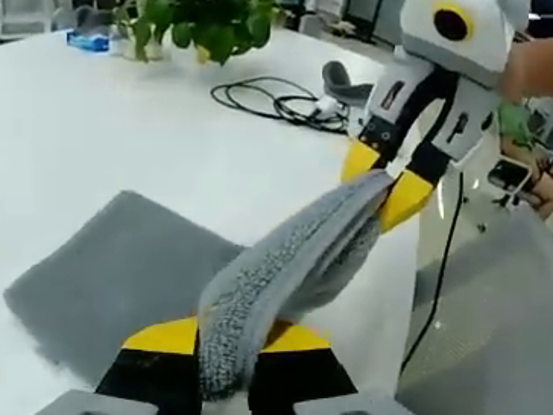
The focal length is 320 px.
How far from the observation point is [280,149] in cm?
53.5

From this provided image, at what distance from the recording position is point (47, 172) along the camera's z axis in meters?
0.336

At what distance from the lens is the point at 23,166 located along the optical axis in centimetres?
32.7

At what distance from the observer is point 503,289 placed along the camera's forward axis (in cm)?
26.3

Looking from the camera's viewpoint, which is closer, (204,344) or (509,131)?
(204,344)

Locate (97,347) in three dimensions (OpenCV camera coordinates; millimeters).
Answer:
(-138, 117, 212)

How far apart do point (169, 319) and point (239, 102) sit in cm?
49.8

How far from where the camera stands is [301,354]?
0.284 feet

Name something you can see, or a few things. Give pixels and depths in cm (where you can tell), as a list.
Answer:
- grey terry-cloth towel (265, 274)
- leafy green potted plant (204, 0): 55.4 cm

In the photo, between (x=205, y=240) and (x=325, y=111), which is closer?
(x=205, y=240)

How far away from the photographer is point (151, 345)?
0.086 m

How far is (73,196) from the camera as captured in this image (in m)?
0.323

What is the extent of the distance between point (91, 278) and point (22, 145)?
27.2 cm

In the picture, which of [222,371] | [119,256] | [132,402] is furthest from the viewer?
[119,256]

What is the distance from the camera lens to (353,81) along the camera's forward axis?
41.21 inches

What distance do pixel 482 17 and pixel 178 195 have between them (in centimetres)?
36.0

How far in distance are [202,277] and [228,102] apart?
0.431 meters

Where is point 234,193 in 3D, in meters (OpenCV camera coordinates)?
(-0.054, -0.018, 0.416)
